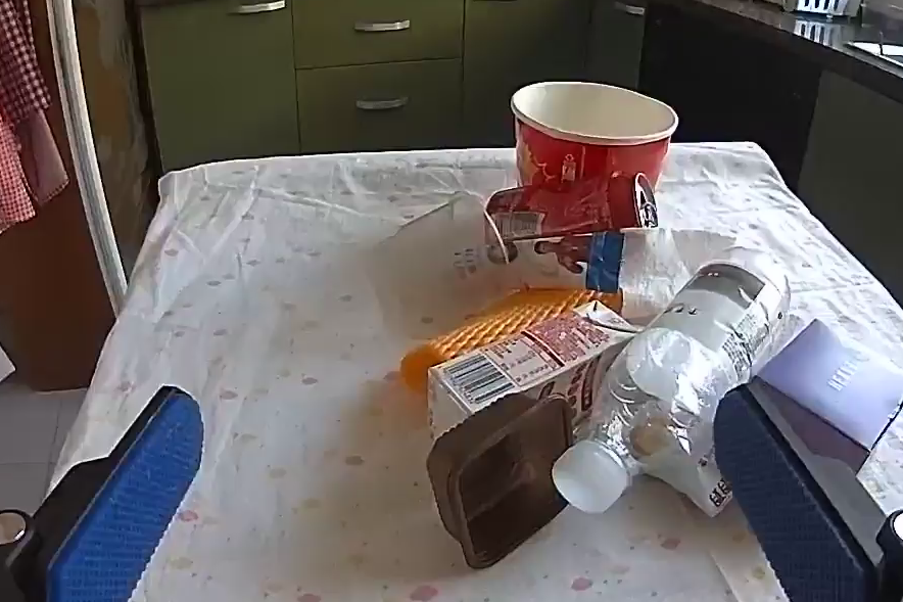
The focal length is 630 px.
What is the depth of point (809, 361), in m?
0.29
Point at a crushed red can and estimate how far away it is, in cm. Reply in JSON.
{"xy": [605, 201], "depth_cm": 38.6}
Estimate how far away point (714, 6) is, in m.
1.25
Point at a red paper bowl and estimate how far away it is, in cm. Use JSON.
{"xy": [565, 146], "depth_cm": 43.4}
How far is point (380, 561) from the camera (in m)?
0.26
